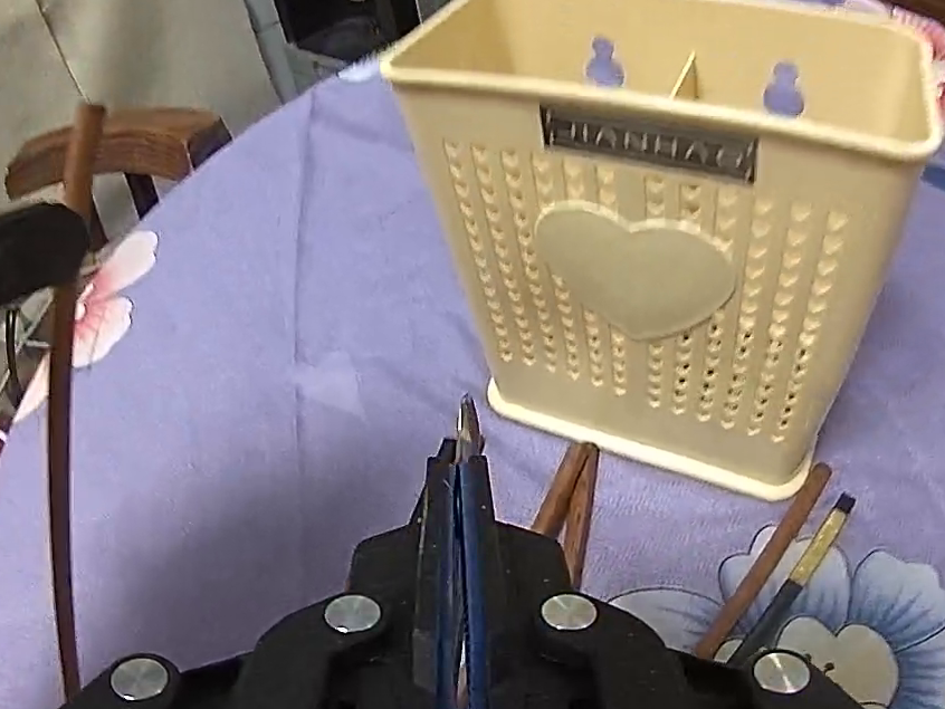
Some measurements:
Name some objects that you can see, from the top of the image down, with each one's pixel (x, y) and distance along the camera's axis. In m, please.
brown wooden chair: [141, 145]; 0.532 m
black paintbrush: [762, 635]; 0.188 m

